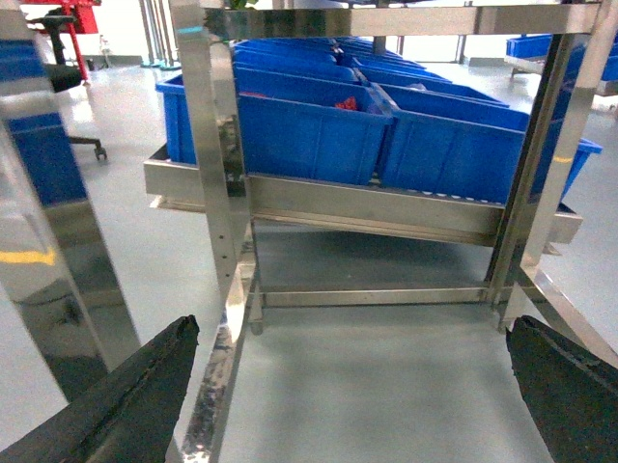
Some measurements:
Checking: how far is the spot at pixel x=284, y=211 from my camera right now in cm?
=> 85.1 centimetres
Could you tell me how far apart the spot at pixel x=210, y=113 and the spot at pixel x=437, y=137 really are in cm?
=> 47.3 centimetres
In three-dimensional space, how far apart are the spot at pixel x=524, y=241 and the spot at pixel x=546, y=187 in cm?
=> 11.7 centimetres
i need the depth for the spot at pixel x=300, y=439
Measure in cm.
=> 67.0 centimetres
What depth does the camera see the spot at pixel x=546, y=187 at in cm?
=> 70.6 centimetres
